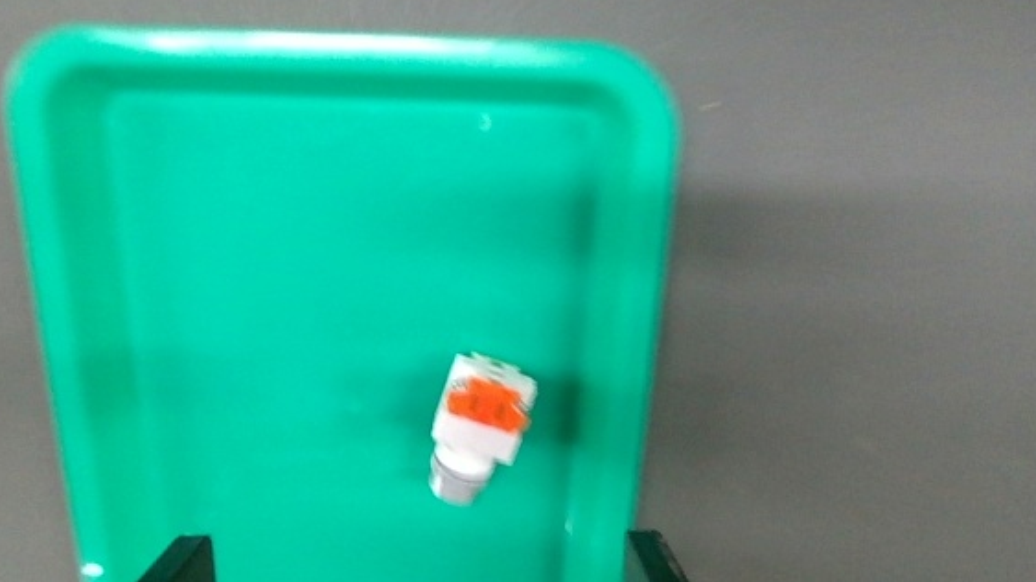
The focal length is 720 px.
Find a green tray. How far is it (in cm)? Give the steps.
Position in the image: (275, 221)
Endpoints: (47, 358), (648, 390)
Size in the image = sqrt((648 - 47)^2 + (390 - 358)^2) = 602 px
True size ≈ 26.5 cm
Depth = focal length * true size / size in the image = 720 * 26.5 / 602 = 31.7 cm
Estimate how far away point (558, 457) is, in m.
0.35
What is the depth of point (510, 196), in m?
0.31
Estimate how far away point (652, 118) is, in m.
0.27
